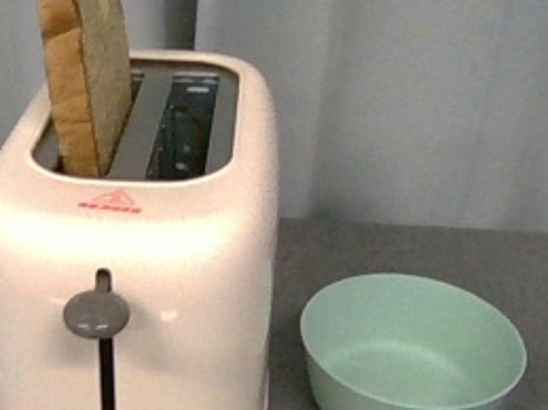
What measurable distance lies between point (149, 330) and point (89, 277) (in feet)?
0.103

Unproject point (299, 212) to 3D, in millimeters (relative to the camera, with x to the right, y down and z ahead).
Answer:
(19, 7, 692)

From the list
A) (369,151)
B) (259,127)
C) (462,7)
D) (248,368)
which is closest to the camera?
(248,368)

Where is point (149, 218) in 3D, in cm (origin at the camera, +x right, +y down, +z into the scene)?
(-4.7, 0.5, 31.8)

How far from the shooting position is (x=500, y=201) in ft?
2.256

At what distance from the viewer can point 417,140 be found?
661 mm

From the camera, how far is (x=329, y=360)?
50.5 centimetres

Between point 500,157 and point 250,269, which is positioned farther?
point 500,157

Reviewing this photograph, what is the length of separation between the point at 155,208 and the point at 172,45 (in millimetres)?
305

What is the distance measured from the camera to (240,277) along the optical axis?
0.326 m

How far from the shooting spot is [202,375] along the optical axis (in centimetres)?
33.5

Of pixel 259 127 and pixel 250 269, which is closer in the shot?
pixel 250 269

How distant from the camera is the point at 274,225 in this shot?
358mm

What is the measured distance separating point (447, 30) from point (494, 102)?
6.7 cm

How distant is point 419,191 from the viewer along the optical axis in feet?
2.238

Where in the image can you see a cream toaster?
[123, 273]

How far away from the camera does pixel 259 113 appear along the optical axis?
0.425 meters

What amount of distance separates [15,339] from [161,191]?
84 mm
